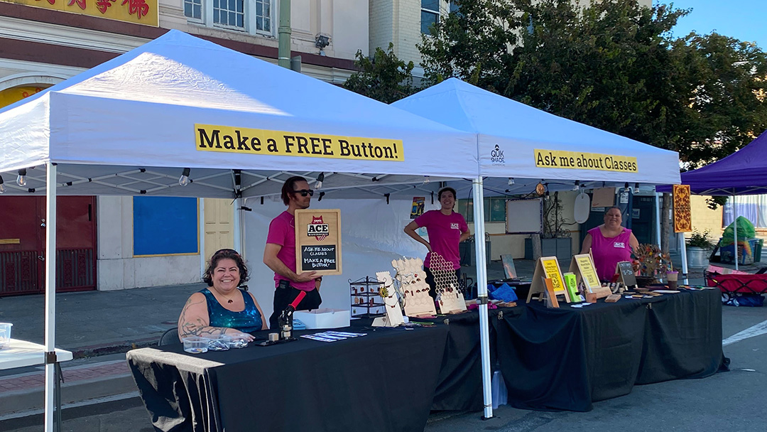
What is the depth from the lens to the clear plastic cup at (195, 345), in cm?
397.3
